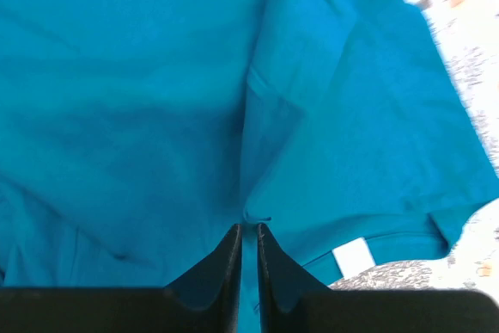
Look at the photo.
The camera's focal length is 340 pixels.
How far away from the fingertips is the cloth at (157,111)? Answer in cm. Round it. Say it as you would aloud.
ten centimetres
